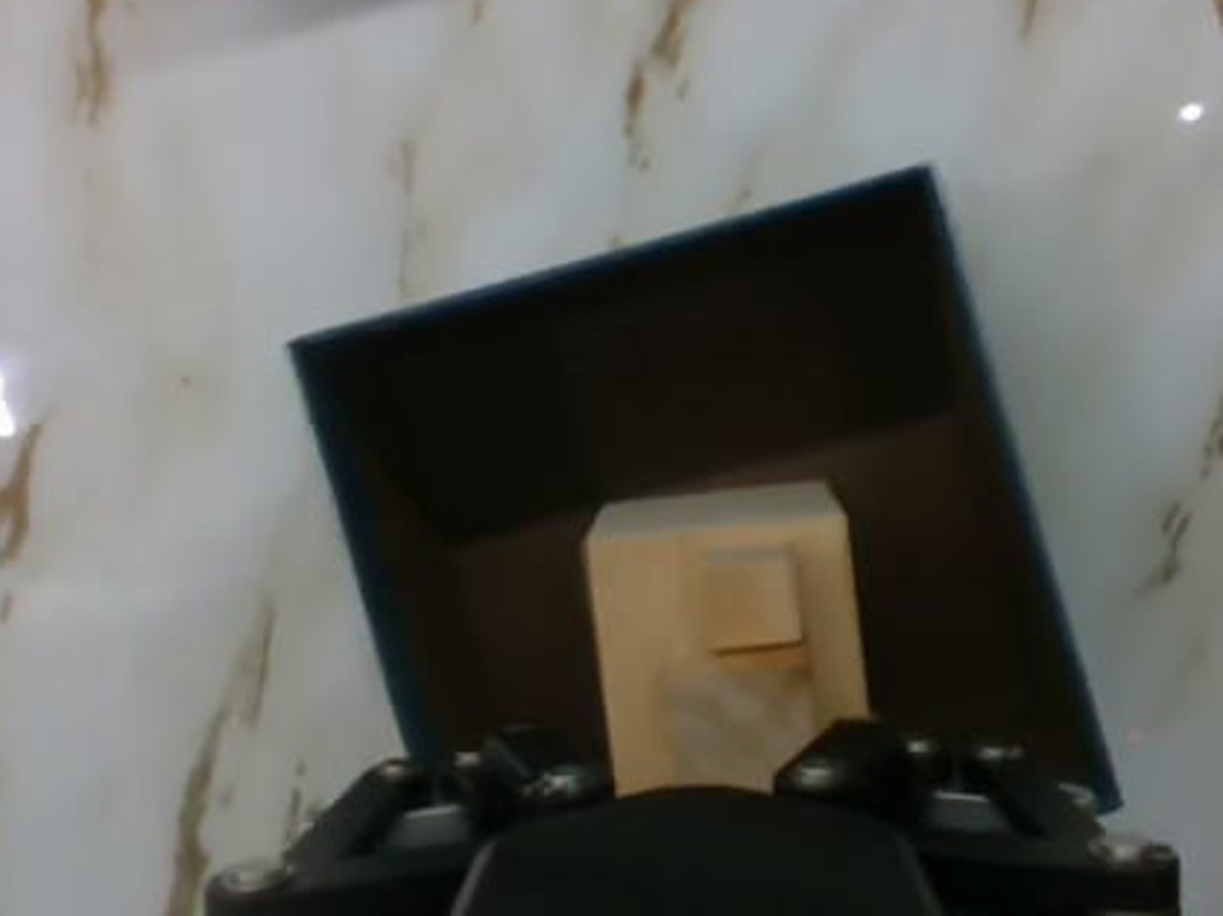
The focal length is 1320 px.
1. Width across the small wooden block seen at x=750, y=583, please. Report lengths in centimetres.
About 2.0 cm
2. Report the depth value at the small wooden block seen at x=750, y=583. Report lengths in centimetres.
About 27.6 cm
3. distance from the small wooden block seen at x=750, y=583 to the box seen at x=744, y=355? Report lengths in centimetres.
About 9.0 cm
